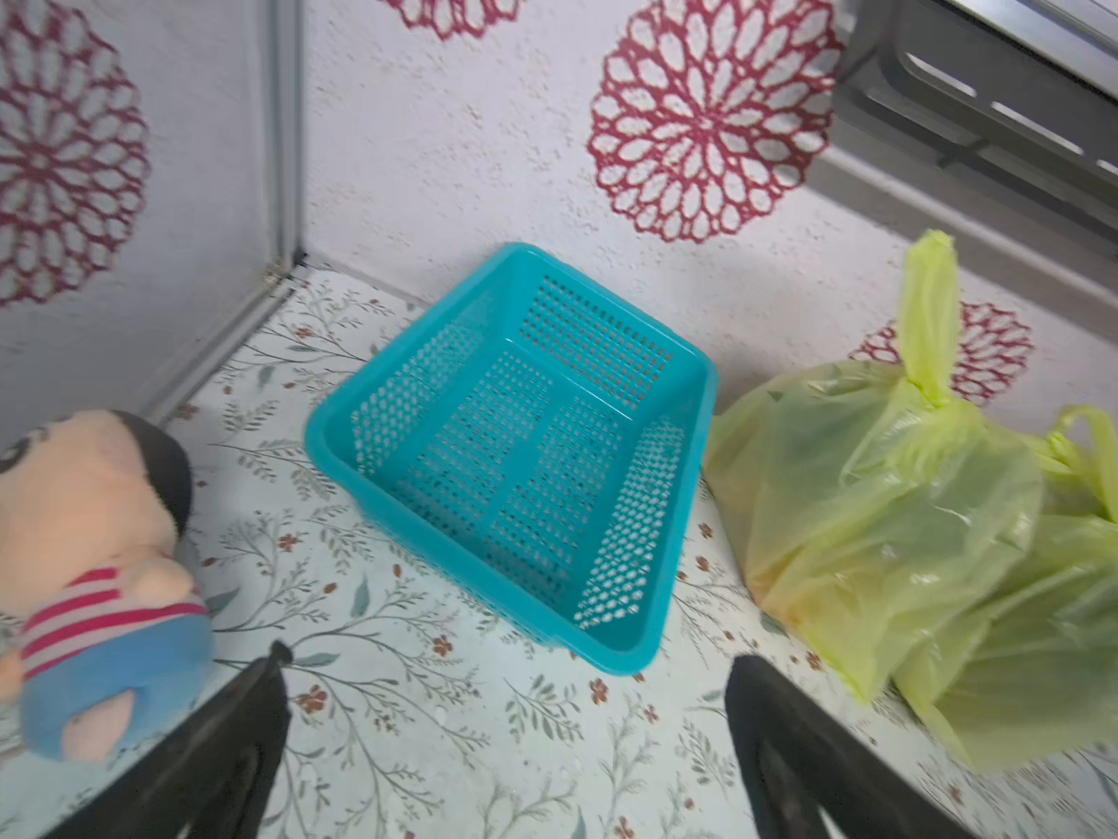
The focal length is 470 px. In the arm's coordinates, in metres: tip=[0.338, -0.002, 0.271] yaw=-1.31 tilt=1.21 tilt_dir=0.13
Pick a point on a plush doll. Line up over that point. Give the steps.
Plush doll: at (78, 567)
Where the gripper would land: (383, 797)
Offset right in the image ~ -0.171 m
Offset up in the image ~ 0.076 m
Image right, in the arm's axes = (cos(yaw), sin(yaw)) = (cos(-1.31), sin(-1.31)) = (0.258, -0.966)
Image up, in the arm's axes = (-sin(yaw), cos(yaw)) = (0.966, 0.258)
Move = offset right * image right + offset up * image up = -0.171 * (0.258, -0.966) + 0.076 * (0.966, 0.258) = (0.029, 0.185) m
Target = tip + move = (0.338, -0.002) + (0.029, 0.185) = (0.367, 0.183) m
Length of the move = sqrt(0.029**2 + 0.185**2) = 0.187 m
Lined up to begin with (within 0.02 m)? 0.187 >= 0.02, so no
